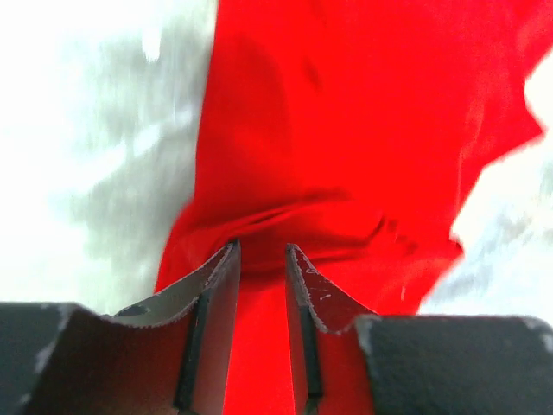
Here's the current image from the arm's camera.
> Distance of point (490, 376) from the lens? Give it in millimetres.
roughly 30 mm
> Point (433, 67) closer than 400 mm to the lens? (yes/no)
yes
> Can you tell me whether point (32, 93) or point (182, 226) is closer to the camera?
point (32, 93)
